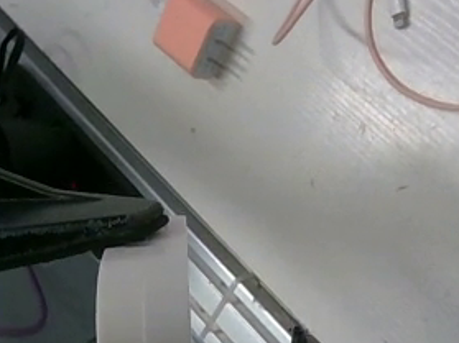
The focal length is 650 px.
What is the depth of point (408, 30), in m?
0.339
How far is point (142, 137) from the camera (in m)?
0.487
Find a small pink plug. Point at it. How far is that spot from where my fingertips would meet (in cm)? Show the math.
Where the fingertips would meet: pixel (203, 342), depth ~ 14.9 cm
Small pink plug: pixel (198, 32), depth ~ 40.0 cm
Ahead = object depth - fingertip depth = 40.0 - 14.9 = 25.1 cm
Right of the fingertips ~ -1.2 cm
Down from the fingertips ~ -16.2 cm
Straight-line distance = sqrt(ahead**2 + right**2 + down**2) = sqrt(25.1**2 + (-1.2)**2 + (-16.2)**2) = 29.9 cm
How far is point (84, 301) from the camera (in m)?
0.560
